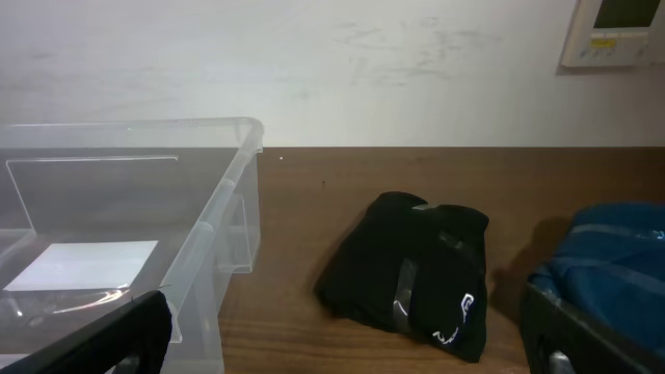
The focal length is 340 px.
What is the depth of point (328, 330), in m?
0.288
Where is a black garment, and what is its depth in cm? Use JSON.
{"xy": [417, 234], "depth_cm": 31.1}
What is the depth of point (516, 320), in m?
0.086
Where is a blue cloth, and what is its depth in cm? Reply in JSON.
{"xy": [604, 271], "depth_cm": 26.5}
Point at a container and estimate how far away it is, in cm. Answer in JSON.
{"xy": [130, 195], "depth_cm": 38.9}
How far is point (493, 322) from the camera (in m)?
0.291
